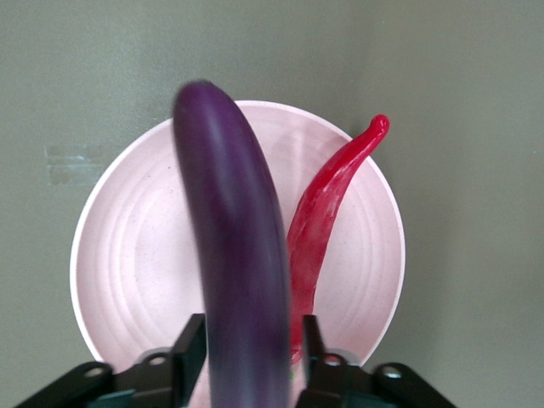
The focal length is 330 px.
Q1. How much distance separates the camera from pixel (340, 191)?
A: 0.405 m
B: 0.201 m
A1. B

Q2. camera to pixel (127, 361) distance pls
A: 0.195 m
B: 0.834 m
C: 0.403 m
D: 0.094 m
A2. A

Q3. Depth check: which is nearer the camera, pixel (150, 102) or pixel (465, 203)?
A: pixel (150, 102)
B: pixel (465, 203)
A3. A

